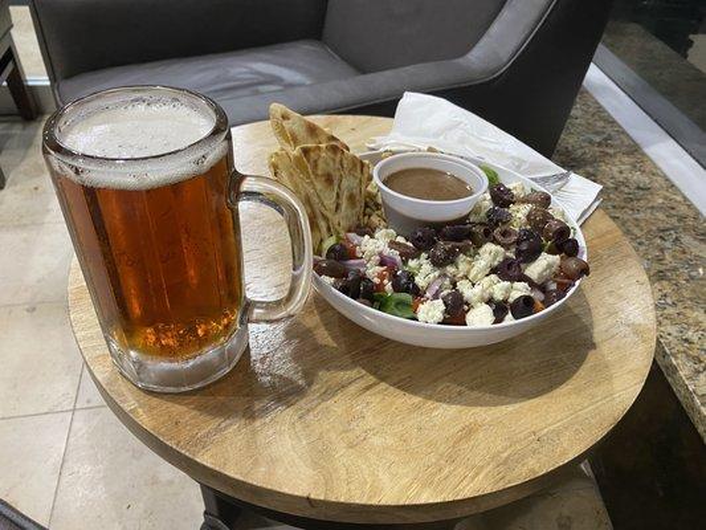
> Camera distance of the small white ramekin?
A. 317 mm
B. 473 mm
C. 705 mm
C
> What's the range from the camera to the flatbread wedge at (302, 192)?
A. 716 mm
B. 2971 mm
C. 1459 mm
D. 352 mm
A
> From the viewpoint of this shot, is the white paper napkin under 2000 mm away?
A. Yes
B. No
A
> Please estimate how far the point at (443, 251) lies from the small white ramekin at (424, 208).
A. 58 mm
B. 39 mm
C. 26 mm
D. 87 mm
B
